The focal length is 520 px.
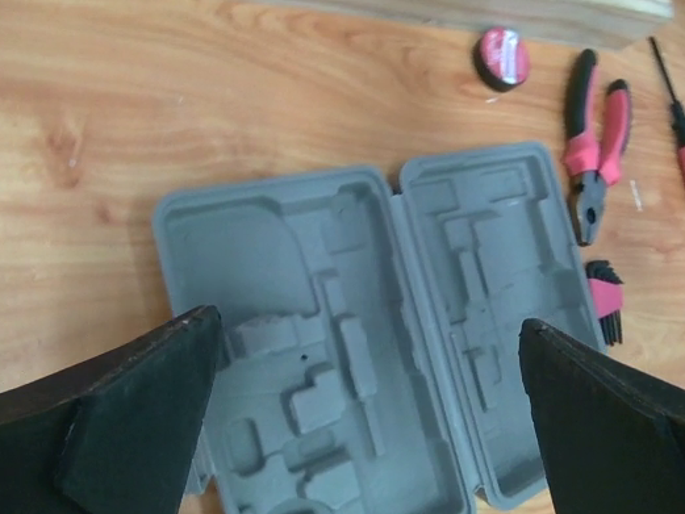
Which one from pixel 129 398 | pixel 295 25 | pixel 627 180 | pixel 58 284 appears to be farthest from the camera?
pixel 627 180

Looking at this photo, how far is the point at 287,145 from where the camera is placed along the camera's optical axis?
281 millimetres

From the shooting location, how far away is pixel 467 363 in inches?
11.27

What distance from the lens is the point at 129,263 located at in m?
0.239

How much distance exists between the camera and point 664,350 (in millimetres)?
387

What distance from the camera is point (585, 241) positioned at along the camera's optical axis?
344 mm

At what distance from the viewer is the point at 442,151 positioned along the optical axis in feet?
1.069

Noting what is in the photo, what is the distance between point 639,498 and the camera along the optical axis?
0.257ft

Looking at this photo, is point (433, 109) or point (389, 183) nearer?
point (389, 183)

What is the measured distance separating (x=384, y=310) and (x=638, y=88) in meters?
0.329

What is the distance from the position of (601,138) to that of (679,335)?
17.1cm

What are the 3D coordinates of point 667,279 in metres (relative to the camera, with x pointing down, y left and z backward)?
(0.018, -0.265, -0.402)

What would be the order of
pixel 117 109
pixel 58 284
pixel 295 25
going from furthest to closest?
pixel 295 25
pixel 117 109
pixel 58 284

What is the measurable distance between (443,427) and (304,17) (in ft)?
0.800

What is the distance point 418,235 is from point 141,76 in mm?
161

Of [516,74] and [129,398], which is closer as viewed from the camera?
[129,398]

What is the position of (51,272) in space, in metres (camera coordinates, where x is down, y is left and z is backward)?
(0.007, 0.124, -0.225)

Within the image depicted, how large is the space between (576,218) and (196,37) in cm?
26.7

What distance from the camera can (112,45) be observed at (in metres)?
0.252

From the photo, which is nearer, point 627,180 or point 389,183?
point 389,183

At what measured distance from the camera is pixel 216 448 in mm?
224

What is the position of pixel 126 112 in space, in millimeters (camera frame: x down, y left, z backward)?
(-69, 103, -249)

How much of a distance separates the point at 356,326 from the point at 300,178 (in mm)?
80
